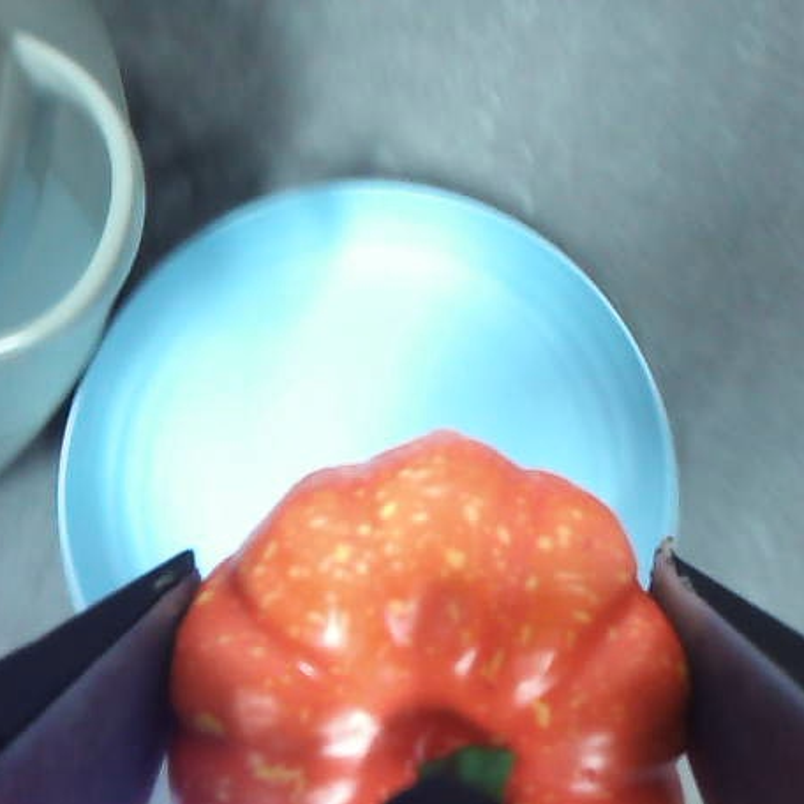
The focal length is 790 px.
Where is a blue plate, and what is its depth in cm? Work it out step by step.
Pixel: (344, 320)
Edge pixels: (75, 400), (649, 375)
Size in the image = sqrt((649 - 75)^2 + (400 - 375)^2) = 575 px
Real size ≈ 19.0 cm
Depth = focal length * real size / size in the image = 790 * 19.0 / 575 = 26.1 cm
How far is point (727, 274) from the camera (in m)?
0.30
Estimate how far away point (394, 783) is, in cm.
9.2
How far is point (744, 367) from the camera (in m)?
0.30
